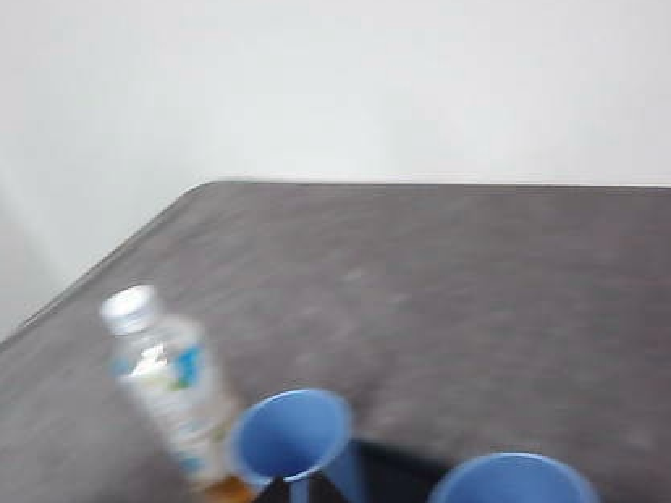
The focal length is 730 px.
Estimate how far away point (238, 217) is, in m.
1.00
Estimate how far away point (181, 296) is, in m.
0.88
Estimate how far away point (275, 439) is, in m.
0.51
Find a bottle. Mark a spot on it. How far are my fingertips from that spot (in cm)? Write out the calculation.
Where the fingertips would meet: pixel (301, 499), depth ≈ 12.3 cm
Bottle: pixel (165, 366), depth ≈ 48.3 cm
Ahead = object depth - fingertip depth = 48.3 - 12.3 = 36.0 cm
Right of the fingertips ≈ -8.7 cm
Down from the fingertips ≈ -0.2 cm
Distance = √(ahead² + right² + down²) = √(36.0² + (-8.7)² + (-0.2)²) = 37.0 cm
